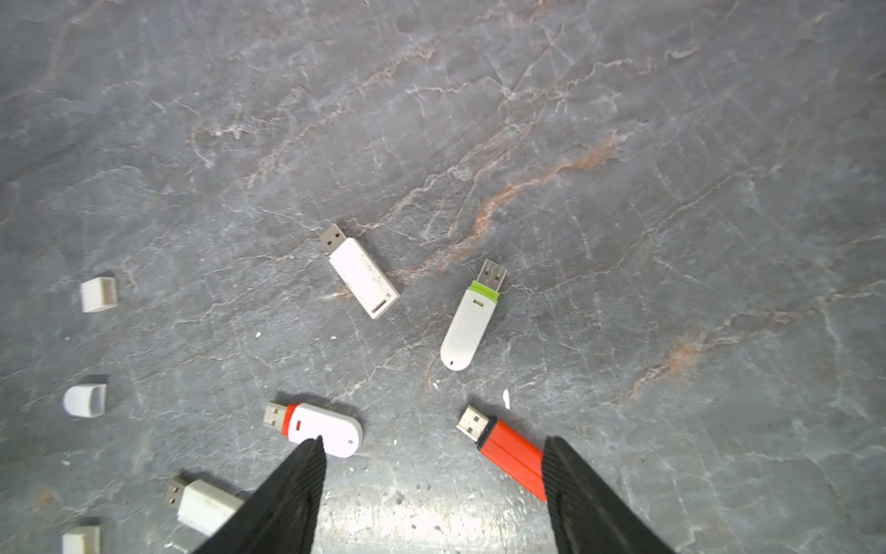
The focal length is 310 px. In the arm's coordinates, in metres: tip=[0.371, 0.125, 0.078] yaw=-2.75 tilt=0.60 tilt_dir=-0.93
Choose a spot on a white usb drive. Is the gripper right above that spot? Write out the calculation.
White usb drive: pixel (469, 324)
Going straight down, the gripper lands at: (457, 396)
Offset right in the image ≈ 0.006 m
Offset up in the image ≈ 0.035 m
Image right, in the arm's axes = (cos(yaw), sin(yaw)) = (cos(-2.75), sin(-2.75)) = (-0.924, -0.382)
Image up, in the arm's axes = (-sin(yaw), cos(yaw)) = (0.382, -0.924)
Move = offset right × image right + offset up × image up = 0.006 × (-0.924, -0.382) + 0.035 × (0.382, -0.924) = (0.008, -0.035) m
Goal = tip + move = (0.371, 0.125) + (0.008, -0.035) = (0.379, 0.090) m
Length of the move = √(0.008² + (-0.035)²) = 0.036 m
Lined up (within 0.02 m)? 0.036 ≥ 0.02, so no
